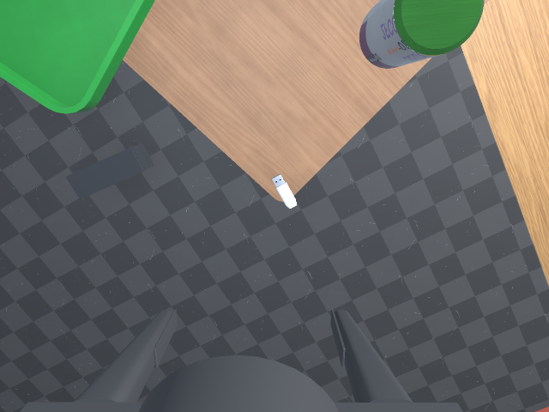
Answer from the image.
Give the horizontal offset in the image from the fingertips to the can at (416, 29). [cm]
11.5 right
Give the horizontal offset in the image from the fingertips to the plug at (284, 191). [cm]
2.1 right
Give the horizontal offset in the image from the fingertips to point (284, 329). [cm]
2.3 right
Give the horizontal offset in the image from the fingertips to point (334, 31). [cm]
7.3 right
Give the horizontal offset in the image from the fingertips to point (249, 228). [cm]
2.3 left
